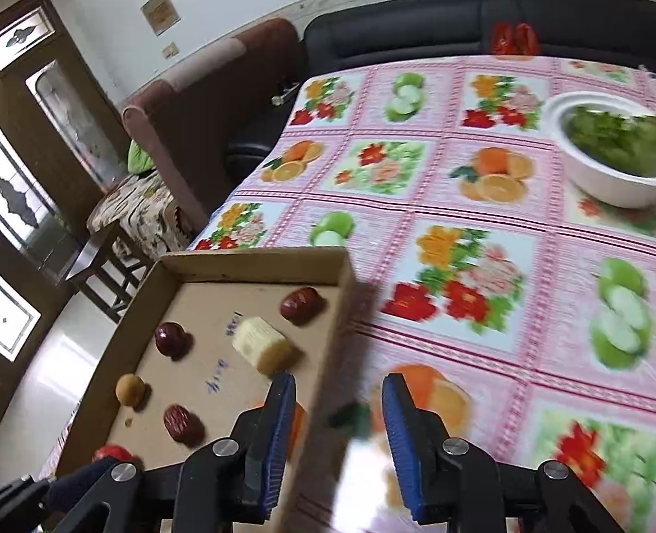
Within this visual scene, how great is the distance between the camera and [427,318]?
223 mm

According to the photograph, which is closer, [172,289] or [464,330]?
[464,330]

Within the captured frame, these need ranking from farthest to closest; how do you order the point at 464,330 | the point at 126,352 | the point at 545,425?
the point at 126,352, the point at 464,330, the point at 545,425

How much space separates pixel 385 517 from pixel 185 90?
1.384 m

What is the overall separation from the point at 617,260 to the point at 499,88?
25.4 cm

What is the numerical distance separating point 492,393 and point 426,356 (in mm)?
49

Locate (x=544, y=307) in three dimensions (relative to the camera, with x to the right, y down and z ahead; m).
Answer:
(0.142, 0.025, 0.193)

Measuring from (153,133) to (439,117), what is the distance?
1.094 meters

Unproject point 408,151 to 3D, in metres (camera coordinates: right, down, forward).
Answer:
(0.087, -0.127, 0.356)

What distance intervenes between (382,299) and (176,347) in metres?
0.174

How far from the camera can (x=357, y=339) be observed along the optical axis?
0.232 meters

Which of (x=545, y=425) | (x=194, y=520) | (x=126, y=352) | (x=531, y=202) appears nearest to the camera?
(x=194, y=520)

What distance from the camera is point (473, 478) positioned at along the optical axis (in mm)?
59

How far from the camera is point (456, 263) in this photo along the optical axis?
24.3 centimetres

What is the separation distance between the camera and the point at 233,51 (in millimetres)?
1251

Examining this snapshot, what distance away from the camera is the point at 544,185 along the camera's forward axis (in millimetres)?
260

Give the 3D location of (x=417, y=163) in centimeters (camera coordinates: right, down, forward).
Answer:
(9.2, -10.7, 33.8)

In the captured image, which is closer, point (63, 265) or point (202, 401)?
point (202, 401)

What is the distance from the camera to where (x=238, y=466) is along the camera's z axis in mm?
71

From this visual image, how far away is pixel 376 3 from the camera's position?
1209mm

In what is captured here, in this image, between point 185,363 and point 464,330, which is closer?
point 464,330

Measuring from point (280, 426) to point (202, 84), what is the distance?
55.60 inches

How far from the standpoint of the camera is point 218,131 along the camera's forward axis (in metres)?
1.300
